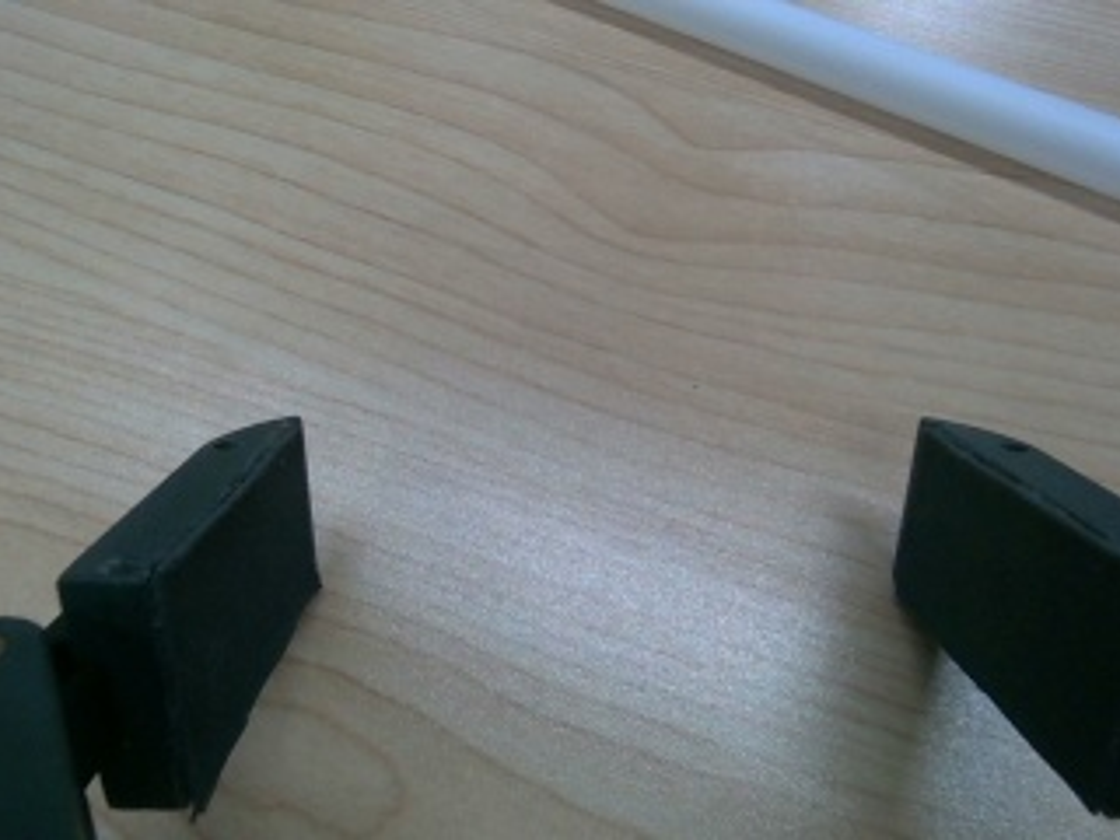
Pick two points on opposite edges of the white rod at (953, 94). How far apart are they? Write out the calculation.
Actual span: about 1.3 cm
Edges: (941, 130), (965, 64)
Apparent span = sqrt((965 - 941)^2 + (130 - 64)^2) = 70 px
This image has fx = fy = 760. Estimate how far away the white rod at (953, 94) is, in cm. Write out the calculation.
Depth = focal length * actual span / apparent span = 760 * 1.3 / 70 = 14.1 cm
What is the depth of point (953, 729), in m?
0.093
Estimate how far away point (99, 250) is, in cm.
13.1
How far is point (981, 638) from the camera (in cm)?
7.6
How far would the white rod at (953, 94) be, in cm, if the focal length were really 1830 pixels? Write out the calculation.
Depth = focal length * actual span / apparent span = 1830 * 1.3 / 70 = 34.0 cm
